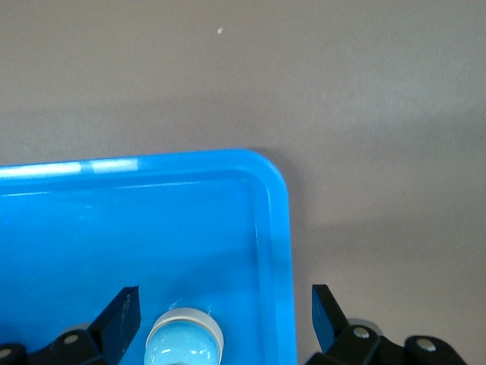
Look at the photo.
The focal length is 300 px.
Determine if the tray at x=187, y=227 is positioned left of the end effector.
yes

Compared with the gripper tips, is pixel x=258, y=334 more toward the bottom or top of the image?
bottom

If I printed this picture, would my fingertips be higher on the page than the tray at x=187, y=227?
no

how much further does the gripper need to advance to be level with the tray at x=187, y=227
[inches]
3.1

